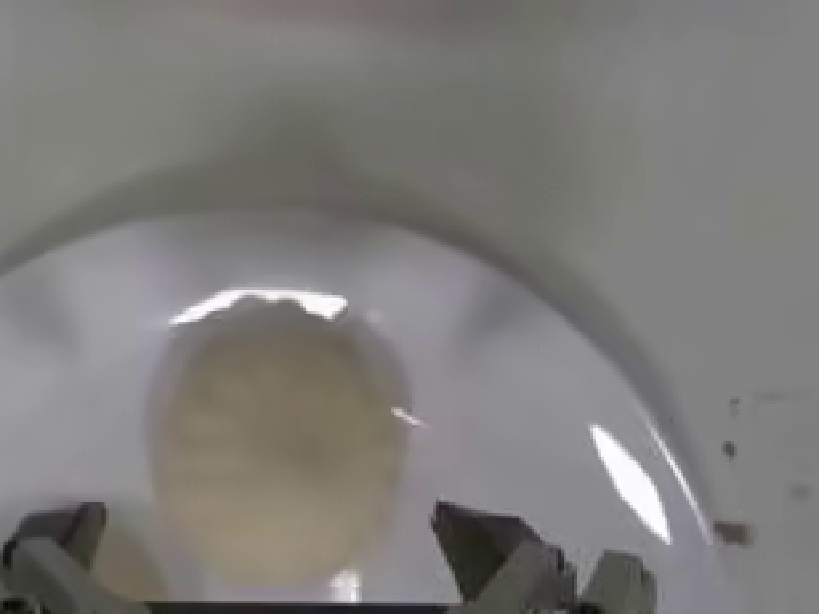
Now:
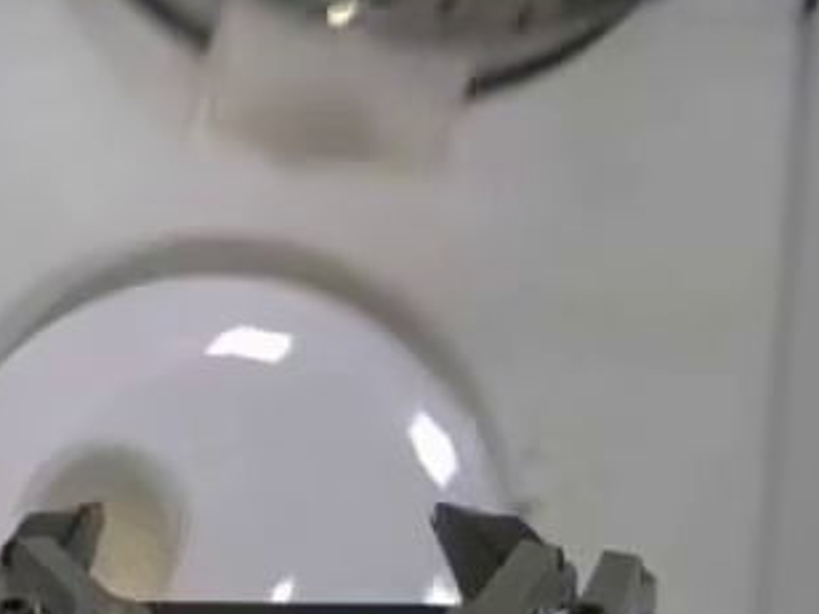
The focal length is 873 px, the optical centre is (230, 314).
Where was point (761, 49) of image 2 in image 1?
out of view
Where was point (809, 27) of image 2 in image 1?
out of view
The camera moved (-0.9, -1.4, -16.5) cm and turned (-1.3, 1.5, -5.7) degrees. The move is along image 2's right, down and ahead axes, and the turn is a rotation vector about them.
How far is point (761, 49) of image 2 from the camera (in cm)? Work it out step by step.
In image 1: out of view, so can't triangulate
Estimated depth ≈ 49.9 cm
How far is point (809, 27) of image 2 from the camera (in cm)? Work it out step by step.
In image 1: out of view, so can't triangulate
Estimated depth ≈ 50.1 cm
